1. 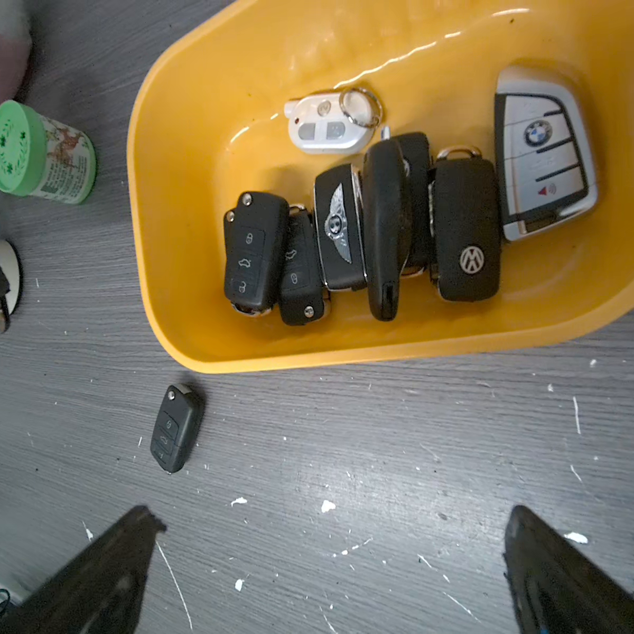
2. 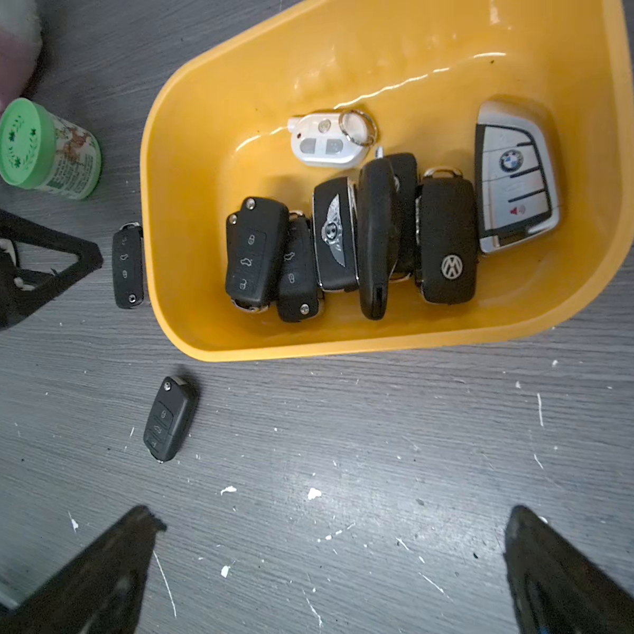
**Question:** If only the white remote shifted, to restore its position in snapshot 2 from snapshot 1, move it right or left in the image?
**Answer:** Left.

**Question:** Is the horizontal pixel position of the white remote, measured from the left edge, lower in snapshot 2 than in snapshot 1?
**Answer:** Yes.

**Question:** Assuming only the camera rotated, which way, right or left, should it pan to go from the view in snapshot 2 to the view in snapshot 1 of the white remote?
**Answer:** Left.

